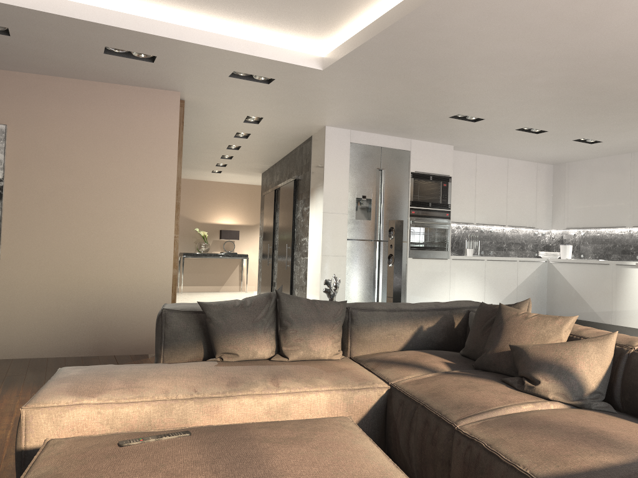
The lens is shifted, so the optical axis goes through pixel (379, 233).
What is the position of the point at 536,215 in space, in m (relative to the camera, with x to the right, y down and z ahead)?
(2.45, -0.29, 8.57)

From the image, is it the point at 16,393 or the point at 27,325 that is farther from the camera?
the point at 27,325

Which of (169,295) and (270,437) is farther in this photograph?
(169,295)

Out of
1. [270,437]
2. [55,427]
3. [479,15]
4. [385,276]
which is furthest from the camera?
[385,276]

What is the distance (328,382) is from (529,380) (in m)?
0.93

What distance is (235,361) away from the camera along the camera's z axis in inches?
113

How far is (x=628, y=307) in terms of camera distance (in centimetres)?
710

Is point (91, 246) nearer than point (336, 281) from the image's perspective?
No

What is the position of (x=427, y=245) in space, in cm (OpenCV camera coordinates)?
(63, 16, 723)

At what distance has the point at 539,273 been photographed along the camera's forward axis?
823cm

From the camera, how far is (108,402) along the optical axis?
2.24 m

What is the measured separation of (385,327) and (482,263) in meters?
4.51

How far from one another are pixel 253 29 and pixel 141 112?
1.66m

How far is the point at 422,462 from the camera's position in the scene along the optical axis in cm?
224

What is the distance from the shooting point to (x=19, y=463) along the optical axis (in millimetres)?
2149

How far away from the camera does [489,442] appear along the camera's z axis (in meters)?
1.87

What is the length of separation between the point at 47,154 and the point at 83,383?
325 centimetres

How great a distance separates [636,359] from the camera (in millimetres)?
2268

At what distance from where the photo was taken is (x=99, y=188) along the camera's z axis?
5.00 metres

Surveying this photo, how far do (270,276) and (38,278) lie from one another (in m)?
4.65

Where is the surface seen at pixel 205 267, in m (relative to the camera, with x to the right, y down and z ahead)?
(-3.89, 0.76, 12.31)

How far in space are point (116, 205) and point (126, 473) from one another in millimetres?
4132

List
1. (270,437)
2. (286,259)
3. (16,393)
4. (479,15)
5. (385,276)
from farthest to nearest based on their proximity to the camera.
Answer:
(286,259) > (385,276) > (16,393) > (479,15) > (270,437)
